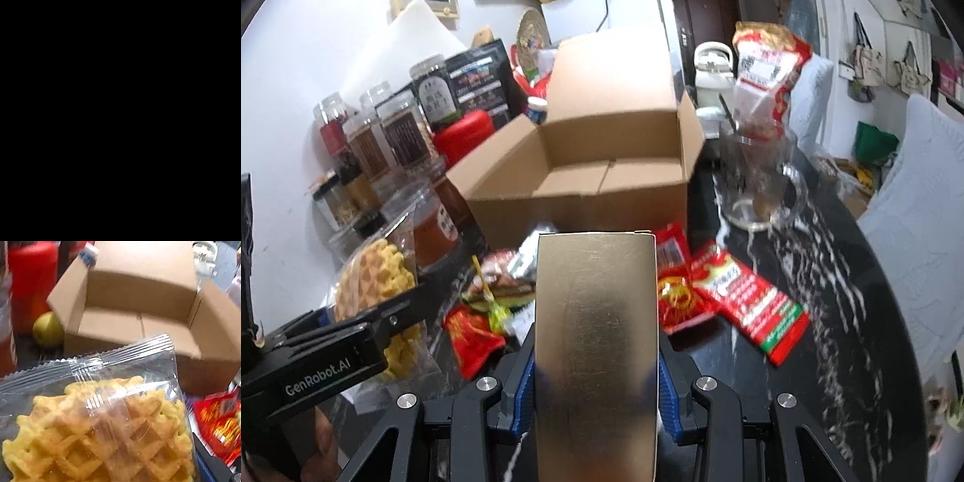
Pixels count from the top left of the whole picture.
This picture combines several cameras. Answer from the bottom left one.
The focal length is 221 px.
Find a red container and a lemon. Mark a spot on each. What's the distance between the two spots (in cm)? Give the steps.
Red container: at (32, 274), depth ≈ 29.0 cm
Lemon: at (47, 329), depth ≈ 31.2 cm
Difference across the image ≈ 8.4 cm
Depth difference = 31.2 - 29.0 = 2.2 cm
Straight-line distance = √(difference across the image² + depth difference²) = √(8.4² + 2.2²) = 8.7 cm
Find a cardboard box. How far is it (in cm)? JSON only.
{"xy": [143, 325], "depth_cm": 42.5}
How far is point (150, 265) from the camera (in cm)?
41.3
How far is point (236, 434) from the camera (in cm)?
22.9
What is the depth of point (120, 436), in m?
0.083
